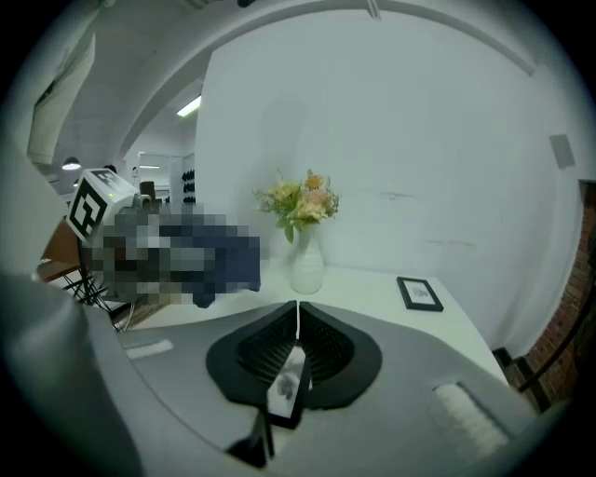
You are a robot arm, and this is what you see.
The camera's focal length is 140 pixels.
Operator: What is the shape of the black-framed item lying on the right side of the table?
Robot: Rectangular
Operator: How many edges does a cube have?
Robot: A cube has twelve edges.
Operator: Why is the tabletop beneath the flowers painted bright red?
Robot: The tabletop is not red; it is white.
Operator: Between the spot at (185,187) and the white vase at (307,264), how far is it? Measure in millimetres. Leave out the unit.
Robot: 5226
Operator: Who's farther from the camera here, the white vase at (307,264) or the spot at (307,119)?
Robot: spot at (307,119)
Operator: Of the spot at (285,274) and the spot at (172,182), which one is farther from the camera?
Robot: spot at (172,182)
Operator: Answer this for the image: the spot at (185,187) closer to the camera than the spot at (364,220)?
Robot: No.
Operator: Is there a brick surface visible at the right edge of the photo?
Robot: Yes, there is.
